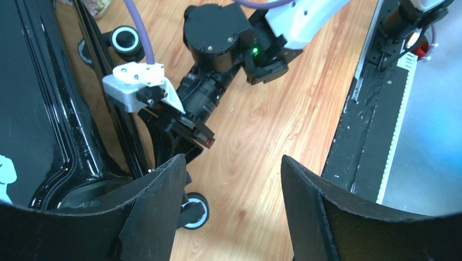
Along the tool's pointing axis, how far past the tip is the black shell at 33,109 (mm)? Tell me briefly.
Around 64 mm to go.
Along the tool's pointing axis, how far past the tip is the wheel at 195,209 (mm)? Tell me briefly.
Around 59 mm to go.
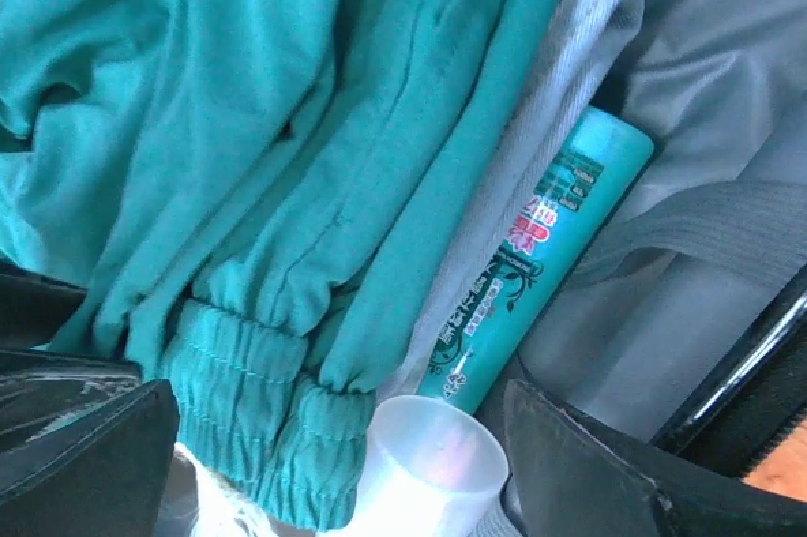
Along the tool's pointing axis, how far past the tip is the teal tube at 532,259 (mm)? Tell me briefly.
Around 59 mm to go.
